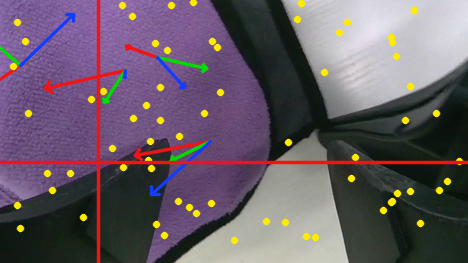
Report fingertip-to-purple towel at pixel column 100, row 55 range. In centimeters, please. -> approximately 7.7 centimeters
